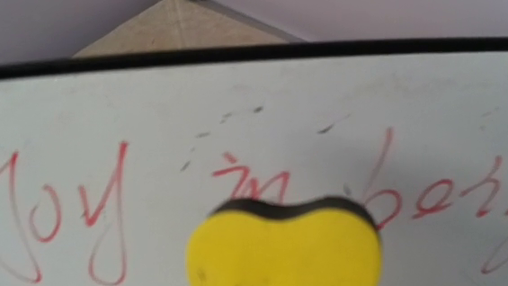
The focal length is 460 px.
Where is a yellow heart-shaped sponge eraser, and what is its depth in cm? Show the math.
Pixel: (279, 272)
Endpoints: (187, 268), (380, 268)
Apparent size = 380 − 187 = 193 px
Physical size ≈ 3.6 cm
Distance from the camera = focal length × physical size ÷ apparent size = 460 × 3.6 ÷ 193 = 8.6 cm
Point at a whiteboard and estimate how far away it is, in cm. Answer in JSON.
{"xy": [102, 141], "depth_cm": 19.6}
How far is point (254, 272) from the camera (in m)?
0.080
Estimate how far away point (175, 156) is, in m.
0.201
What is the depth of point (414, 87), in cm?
19.0
